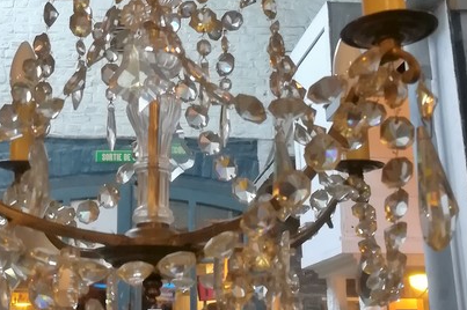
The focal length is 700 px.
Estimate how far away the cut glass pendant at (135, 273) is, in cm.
42.4
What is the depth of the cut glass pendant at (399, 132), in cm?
44.2
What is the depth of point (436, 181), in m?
0.398
